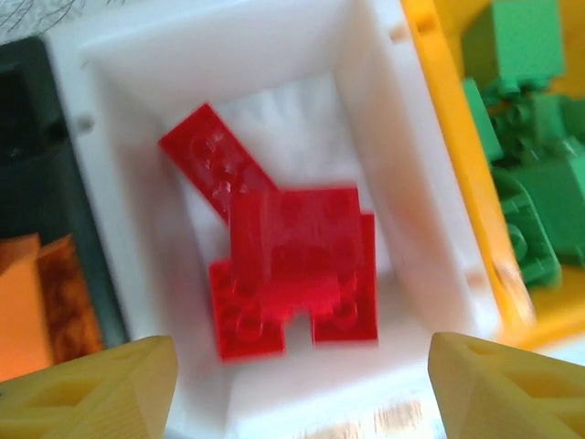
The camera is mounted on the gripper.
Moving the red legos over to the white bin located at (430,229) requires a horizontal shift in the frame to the right.
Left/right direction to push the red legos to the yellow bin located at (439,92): right.
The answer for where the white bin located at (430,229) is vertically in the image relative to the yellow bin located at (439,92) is down.
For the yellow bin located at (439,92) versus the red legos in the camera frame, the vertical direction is up.
